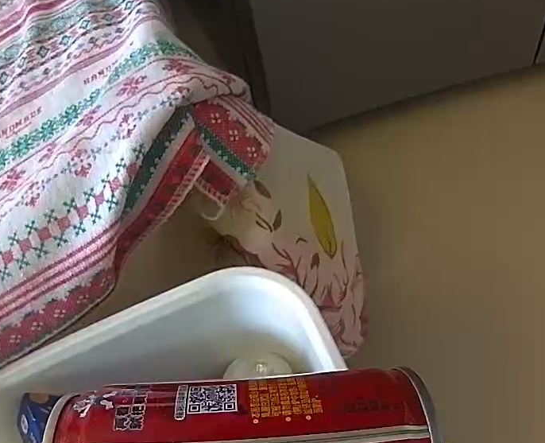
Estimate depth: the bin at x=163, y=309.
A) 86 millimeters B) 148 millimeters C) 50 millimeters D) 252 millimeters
D)
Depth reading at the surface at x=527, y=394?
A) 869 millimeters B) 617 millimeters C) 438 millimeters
C)
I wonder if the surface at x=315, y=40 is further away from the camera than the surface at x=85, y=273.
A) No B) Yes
B)
